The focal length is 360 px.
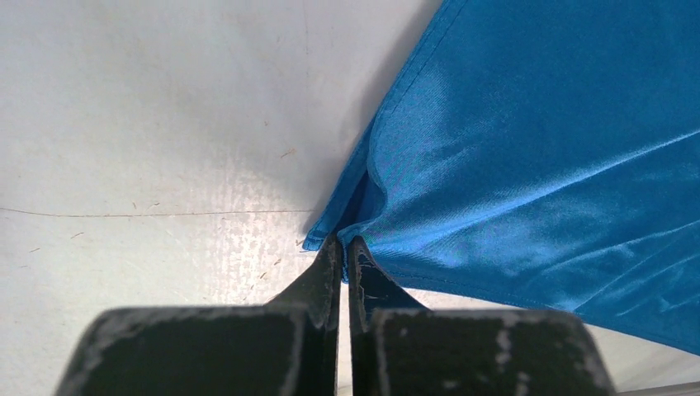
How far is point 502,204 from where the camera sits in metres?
0.152

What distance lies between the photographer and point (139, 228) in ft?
0.434

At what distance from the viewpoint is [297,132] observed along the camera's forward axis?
4.64 inches

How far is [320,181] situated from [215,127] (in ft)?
0.137

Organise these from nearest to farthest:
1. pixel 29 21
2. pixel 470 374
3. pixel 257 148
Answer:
pixel 470 374
pixel 29 21
pixel 257 148

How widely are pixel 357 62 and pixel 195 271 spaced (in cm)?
11.1

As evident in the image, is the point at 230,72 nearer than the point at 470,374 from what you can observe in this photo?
No

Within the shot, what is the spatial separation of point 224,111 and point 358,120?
4.3 cm

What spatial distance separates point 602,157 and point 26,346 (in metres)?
0.273

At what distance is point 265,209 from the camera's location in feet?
0.453

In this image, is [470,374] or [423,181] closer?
[470,374]

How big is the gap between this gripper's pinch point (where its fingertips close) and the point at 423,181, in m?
0.040

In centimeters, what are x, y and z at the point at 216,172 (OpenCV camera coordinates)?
(-4.7, -0.9, 12.2)

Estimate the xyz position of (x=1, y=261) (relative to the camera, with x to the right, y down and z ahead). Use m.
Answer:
(-0.129, 0.023, 0.130)

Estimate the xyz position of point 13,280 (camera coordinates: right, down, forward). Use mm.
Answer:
(-132, 31, 137)

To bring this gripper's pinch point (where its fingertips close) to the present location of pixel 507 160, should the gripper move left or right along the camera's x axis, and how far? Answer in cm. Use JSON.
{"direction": "right", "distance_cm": 6.3}

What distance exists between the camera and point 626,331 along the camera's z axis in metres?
0.287

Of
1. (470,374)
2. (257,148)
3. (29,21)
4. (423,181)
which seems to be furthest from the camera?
(423,181)

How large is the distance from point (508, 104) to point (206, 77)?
100 millimetres

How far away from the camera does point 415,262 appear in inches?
6.87

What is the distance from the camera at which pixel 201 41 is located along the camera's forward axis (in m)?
0.094

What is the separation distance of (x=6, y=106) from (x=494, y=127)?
151 millimetres

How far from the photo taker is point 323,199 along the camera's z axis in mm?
140

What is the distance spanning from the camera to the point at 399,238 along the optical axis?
156 mm

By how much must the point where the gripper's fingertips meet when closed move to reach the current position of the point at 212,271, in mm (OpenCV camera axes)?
(-60, 14, 7)

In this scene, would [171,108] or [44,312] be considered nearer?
[171,108]

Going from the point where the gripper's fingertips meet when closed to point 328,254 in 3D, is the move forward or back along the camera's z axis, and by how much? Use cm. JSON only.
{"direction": "back", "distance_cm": 3.6}
